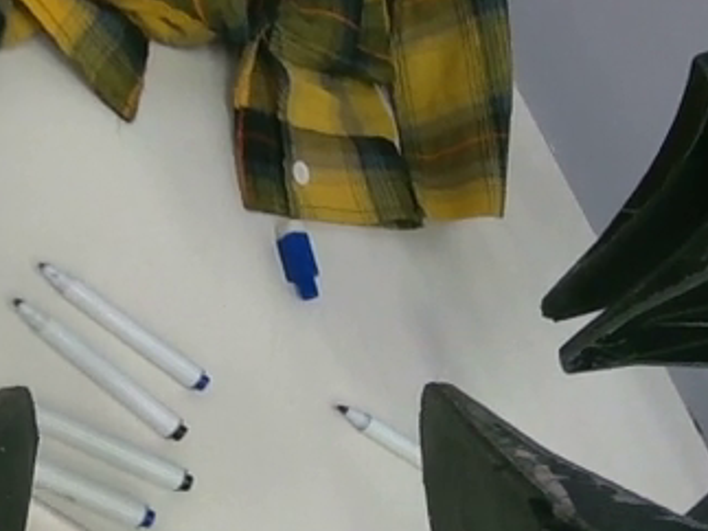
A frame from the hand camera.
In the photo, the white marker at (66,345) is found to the left of the gripper.
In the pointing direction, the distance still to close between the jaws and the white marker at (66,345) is 12 cm.
